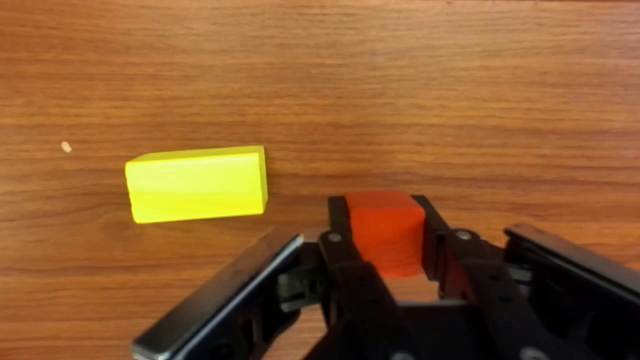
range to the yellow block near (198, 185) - 171 mm
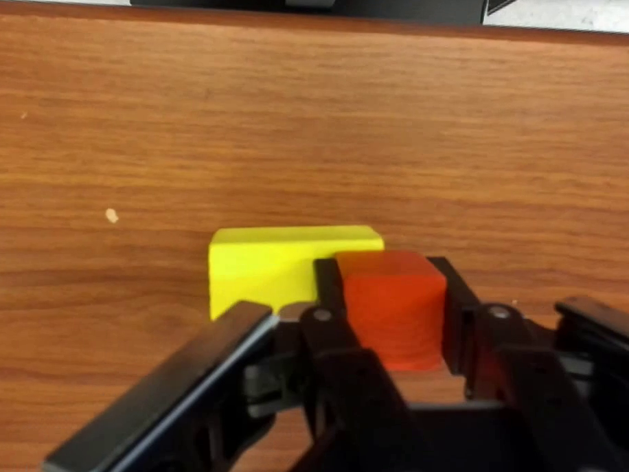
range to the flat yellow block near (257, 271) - 176 mm
